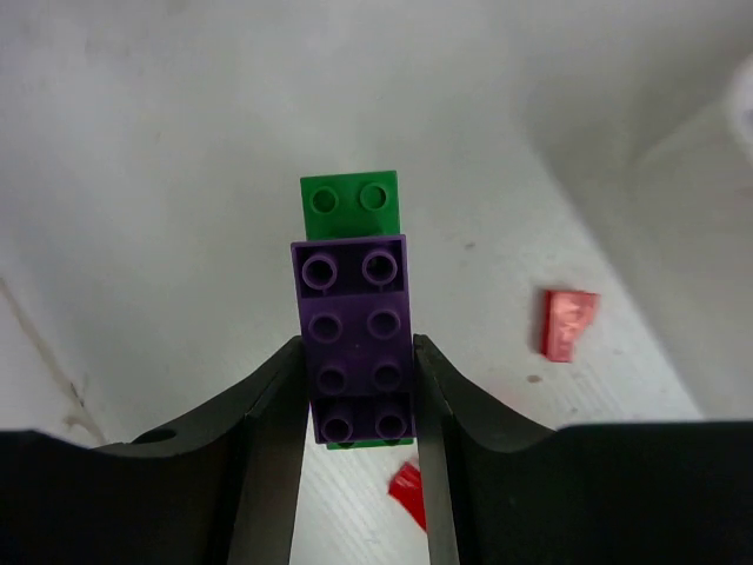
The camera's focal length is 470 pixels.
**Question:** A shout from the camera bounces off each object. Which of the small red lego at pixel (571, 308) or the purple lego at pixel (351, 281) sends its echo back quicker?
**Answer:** The purple lego

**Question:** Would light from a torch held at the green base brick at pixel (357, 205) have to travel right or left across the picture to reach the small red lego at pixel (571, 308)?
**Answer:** Right

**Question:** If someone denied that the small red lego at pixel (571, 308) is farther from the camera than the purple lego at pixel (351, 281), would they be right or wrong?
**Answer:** Wrong

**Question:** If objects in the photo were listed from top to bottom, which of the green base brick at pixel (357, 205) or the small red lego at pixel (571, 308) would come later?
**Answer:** The small red lego

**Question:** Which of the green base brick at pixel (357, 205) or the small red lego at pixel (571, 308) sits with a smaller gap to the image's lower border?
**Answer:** The small red lego

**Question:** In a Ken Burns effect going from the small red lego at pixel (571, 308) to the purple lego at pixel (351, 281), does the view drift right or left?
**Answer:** Left

